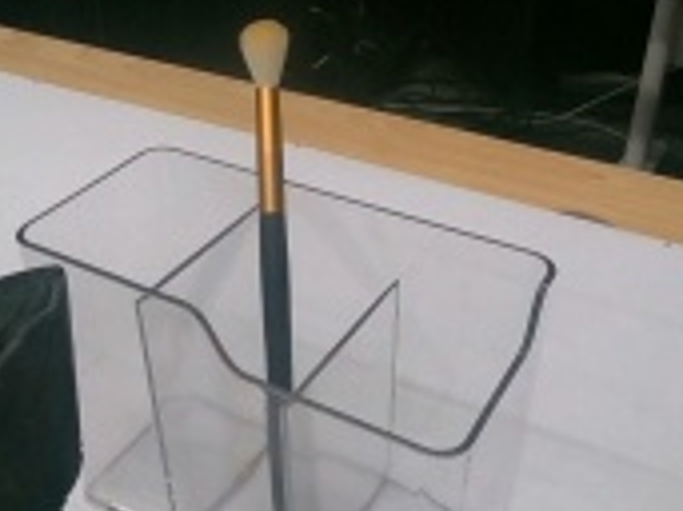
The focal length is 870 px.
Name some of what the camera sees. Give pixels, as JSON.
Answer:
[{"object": "clear organizer", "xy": [305, 441]}]

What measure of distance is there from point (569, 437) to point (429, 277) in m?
0.106

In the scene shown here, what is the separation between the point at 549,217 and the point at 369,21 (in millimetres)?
1695

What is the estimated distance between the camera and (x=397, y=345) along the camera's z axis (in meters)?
0.250

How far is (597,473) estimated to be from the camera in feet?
0.955

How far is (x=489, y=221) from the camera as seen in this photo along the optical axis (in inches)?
16.64

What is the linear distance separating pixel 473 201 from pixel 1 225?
0.233 meters

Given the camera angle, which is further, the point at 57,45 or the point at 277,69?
the point at 57,45

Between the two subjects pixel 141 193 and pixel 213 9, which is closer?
pixel 141 193

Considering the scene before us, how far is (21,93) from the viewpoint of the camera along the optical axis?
54.8 cm

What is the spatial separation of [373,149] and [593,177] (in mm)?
126

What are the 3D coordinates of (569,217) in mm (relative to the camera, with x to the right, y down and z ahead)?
(110, -18, 424)

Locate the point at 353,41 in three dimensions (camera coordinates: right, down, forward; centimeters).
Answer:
(2.6, -48.9, 199.3)

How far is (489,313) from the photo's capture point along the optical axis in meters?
0.229

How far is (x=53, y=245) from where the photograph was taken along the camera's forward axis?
23.5 cm

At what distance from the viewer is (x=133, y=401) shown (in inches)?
9.17

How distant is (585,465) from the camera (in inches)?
11.58

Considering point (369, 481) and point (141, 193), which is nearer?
point (369, 481)
